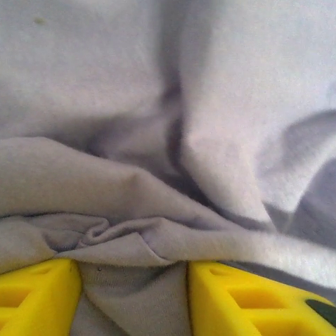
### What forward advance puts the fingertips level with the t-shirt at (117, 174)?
0.3 in

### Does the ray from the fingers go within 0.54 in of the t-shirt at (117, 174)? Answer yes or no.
No

